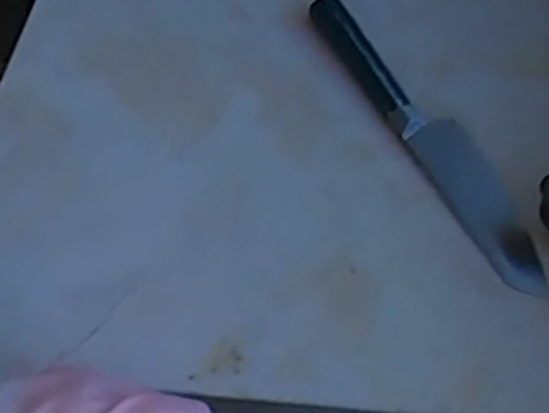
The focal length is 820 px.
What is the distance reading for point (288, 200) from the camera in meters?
0.481

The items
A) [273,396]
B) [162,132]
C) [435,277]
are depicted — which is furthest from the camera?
[162,132]

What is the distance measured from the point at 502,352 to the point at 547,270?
0.058 metres

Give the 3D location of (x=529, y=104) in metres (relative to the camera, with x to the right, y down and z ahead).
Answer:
(0.169, -0.068, 0.532)

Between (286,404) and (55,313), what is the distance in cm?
13.1

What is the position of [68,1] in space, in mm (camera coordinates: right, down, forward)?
(-140, -140, 574)

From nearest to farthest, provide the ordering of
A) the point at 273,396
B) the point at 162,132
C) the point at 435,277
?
the point at 273,396 < the point at 435,277 < the point at 162,132

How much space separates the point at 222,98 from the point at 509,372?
243mm

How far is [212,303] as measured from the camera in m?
0.436

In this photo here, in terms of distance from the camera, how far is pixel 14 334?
0.429 metres

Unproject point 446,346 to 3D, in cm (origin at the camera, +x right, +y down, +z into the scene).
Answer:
(8.9, 7.3, 41.9)

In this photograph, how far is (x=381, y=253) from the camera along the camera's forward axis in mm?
456

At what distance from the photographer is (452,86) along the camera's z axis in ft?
1.817

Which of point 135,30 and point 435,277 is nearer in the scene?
point 435,277

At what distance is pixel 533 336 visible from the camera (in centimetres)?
42.0

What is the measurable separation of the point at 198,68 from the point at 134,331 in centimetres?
18.8

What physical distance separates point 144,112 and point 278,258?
13.9cm

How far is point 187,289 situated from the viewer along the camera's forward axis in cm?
44.3

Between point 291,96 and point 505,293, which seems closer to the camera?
point 505,293

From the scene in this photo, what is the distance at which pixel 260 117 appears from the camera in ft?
1.681

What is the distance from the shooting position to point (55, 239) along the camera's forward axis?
467mm

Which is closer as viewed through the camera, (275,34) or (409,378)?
(409,378)

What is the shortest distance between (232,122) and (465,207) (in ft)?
0.502
